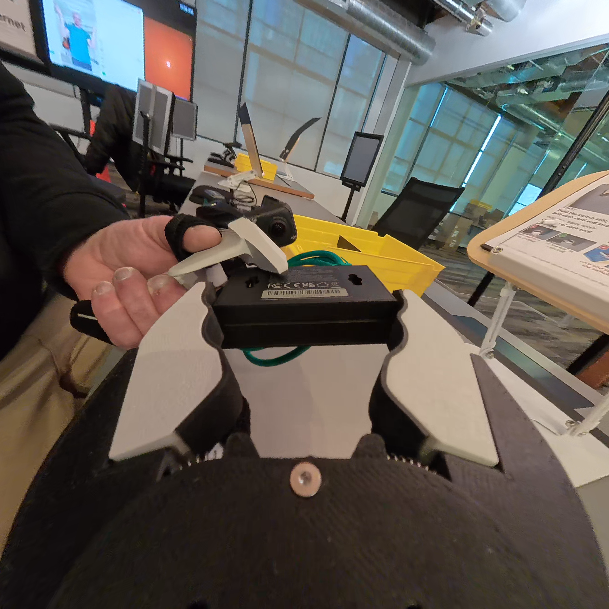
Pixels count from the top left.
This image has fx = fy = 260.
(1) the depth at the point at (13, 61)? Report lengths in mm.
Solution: 501
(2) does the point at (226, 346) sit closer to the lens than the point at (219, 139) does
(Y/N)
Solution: Y
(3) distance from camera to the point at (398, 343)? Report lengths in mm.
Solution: 97
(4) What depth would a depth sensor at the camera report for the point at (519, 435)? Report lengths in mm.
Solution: 62
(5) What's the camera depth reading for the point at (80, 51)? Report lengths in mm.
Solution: 2460
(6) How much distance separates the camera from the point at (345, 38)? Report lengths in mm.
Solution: 4011
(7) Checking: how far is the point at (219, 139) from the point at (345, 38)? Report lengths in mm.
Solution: 2514
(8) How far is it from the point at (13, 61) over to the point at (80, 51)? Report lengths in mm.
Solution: 3193
